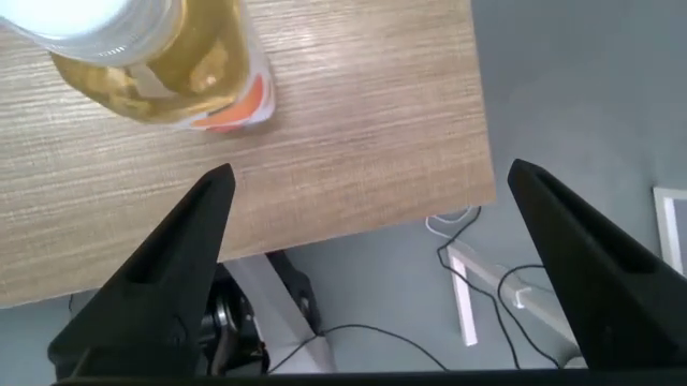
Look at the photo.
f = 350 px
(1) What depth does the camera see the spot at 110,58 at? Answer in millimetres.
Solution: ~87 mm
(2) Please give distance of the spot at 502,199 from the spot at 599,281. Answer in millimetres.
Solution: ~1061 mm
(3) What's the depth to the spot at 283,157? Answer in millimetres.
Solution: ~260 mm
(4) Along the viewing direction, how far away is the spot at 338,57? Answer in millimetres.
Solution: ~258 mm
(5) the depth at the spot at 502,199? Answer in millimetres.
Solution: ~1048 mm
